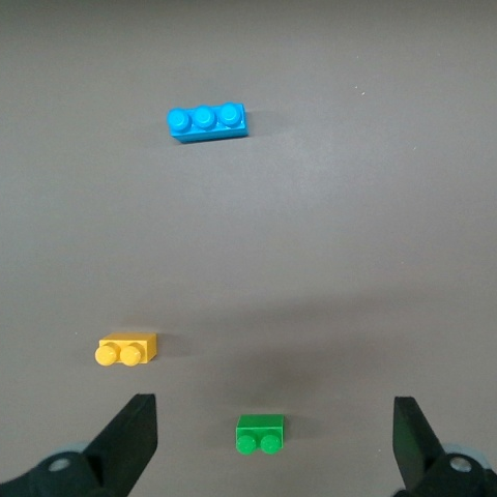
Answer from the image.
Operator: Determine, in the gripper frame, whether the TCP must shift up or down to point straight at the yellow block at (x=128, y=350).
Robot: Down
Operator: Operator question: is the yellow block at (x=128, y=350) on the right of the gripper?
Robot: No
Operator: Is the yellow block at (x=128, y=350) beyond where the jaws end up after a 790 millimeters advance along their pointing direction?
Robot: No
